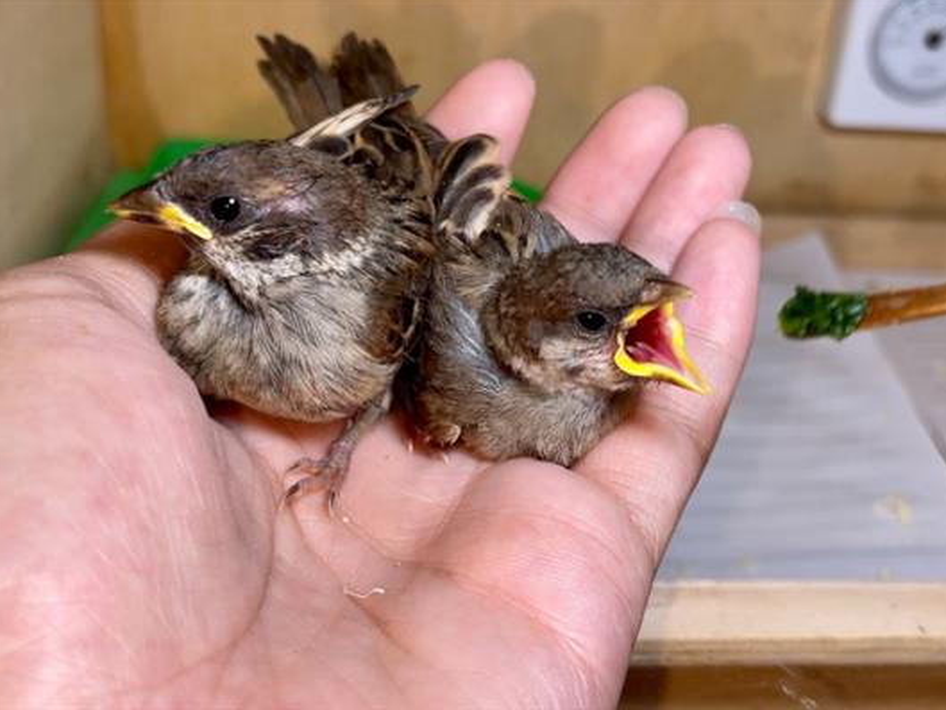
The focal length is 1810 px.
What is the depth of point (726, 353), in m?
0.467
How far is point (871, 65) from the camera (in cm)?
59.4
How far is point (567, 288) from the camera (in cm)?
41.7
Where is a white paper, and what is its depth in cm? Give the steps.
Pixel: (825, 465)
Endpoints: (764, 262), (882, 576)
Apparent span = sqrt((882 - 764)^2 + (576 - 262)^2) = 335 px
Real span ≈ 10.0 cm
Distance from the camera = focal length * real span / apparent span = 1810 * 10.0 / 335 = 54.0 cm
